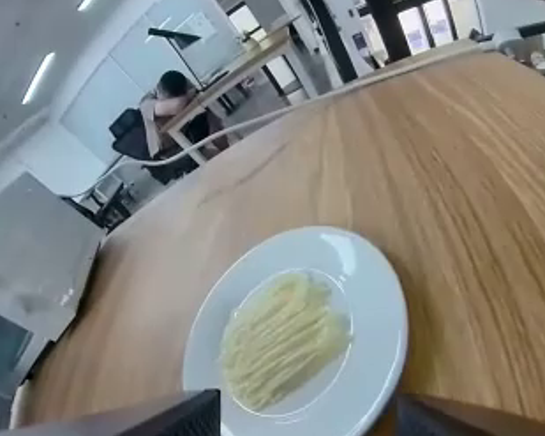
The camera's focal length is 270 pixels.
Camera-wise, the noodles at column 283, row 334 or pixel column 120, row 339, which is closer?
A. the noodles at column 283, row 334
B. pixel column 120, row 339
A
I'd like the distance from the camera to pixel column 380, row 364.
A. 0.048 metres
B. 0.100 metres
B
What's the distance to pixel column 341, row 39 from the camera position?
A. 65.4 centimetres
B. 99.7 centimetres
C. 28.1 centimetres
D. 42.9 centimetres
A
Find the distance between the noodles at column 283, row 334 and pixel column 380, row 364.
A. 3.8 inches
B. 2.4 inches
B
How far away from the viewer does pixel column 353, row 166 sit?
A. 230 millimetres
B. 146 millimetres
A
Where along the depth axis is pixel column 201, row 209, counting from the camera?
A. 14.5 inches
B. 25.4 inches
A
